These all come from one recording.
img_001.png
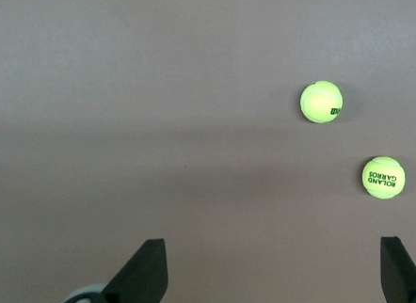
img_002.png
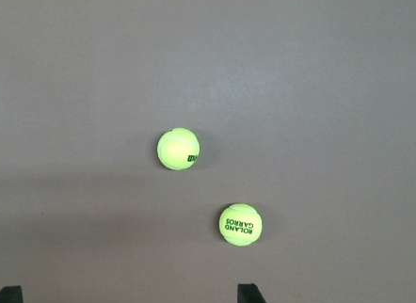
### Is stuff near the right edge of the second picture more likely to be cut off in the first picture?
yes

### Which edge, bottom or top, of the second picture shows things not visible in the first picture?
top

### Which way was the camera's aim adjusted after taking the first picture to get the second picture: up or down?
up

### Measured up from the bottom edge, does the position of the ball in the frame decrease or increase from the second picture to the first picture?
increase

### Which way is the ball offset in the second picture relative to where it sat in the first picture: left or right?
left

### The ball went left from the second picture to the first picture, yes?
no

